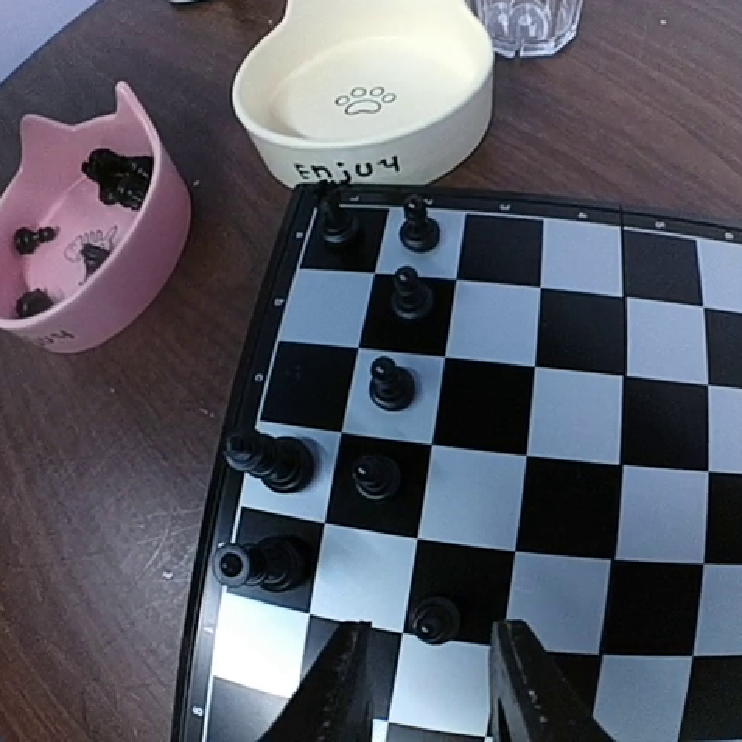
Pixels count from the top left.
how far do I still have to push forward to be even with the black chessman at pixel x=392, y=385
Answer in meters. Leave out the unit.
0.090
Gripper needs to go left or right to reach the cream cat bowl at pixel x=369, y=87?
left
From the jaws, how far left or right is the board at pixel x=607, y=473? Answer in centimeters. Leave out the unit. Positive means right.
5.9
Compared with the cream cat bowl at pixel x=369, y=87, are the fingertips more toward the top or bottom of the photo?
Bottom.
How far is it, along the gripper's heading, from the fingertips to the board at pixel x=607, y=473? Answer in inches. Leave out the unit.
2.9
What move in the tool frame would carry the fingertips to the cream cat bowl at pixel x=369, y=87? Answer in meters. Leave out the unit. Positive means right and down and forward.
[-0.031, -0.119, 0.225]
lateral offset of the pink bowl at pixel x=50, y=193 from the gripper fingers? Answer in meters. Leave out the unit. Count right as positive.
-0.222
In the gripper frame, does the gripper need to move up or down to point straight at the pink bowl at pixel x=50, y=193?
up
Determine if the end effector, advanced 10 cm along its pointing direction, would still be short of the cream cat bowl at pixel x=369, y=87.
Yes.
